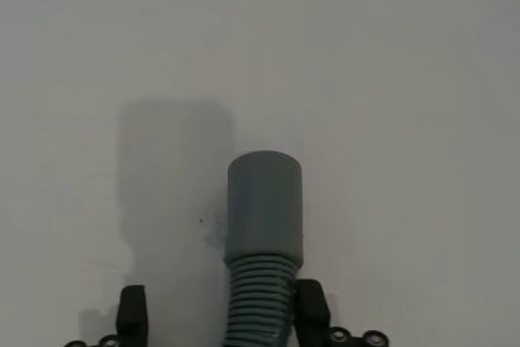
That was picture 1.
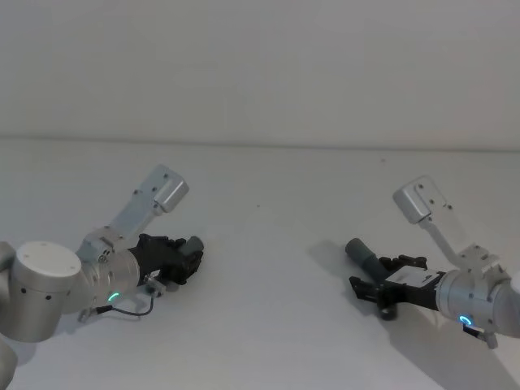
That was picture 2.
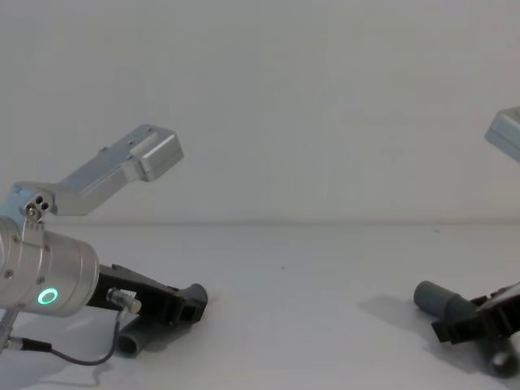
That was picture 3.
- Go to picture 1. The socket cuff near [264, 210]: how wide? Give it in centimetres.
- 2.4 cm.
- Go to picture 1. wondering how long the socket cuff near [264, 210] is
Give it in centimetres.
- 3.6 cm.
